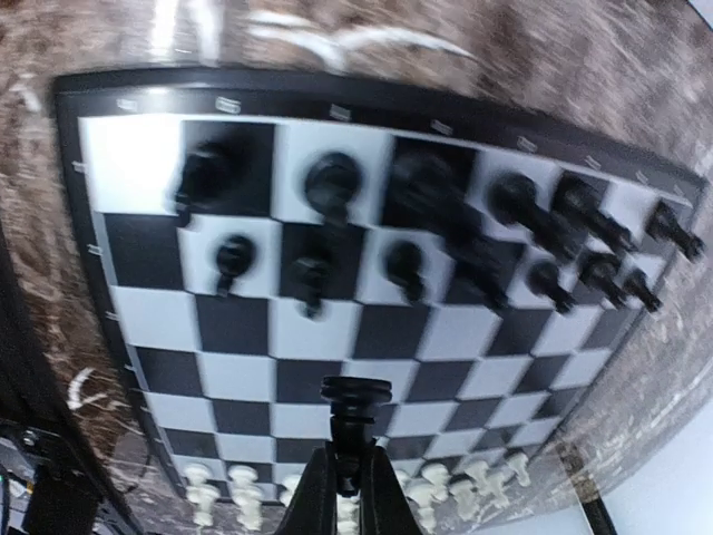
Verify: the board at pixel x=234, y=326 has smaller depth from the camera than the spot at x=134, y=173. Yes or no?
no

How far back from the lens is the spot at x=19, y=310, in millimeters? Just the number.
147

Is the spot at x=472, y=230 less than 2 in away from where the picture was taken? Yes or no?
no

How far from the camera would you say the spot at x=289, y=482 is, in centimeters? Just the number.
22

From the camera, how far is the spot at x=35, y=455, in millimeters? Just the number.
220

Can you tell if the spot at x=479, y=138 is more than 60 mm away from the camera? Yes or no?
yes

